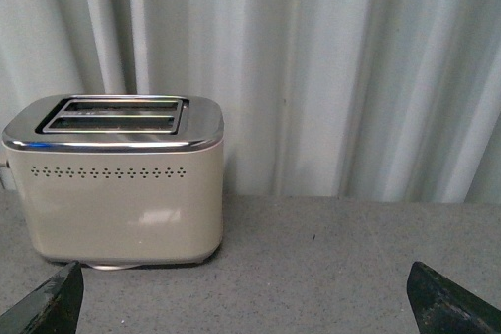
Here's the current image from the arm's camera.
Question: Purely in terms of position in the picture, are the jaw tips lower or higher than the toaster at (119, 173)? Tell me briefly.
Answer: In the picture, the jaw tips appear lower than the toaster at (119, 173).

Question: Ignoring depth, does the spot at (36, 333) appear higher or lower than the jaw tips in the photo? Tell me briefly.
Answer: In the photo, the spot at (36, 333) appears lower than the jaw tips.

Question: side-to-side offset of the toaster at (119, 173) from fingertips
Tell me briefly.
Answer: Best guess: 10.2 centimetres left.

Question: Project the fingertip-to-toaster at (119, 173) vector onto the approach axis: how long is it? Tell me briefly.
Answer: Approximately 30.2 centimetres.

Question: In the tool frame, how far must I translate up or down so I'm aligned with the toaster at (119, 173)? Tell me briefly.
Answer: Move 13.7 centimetres down.

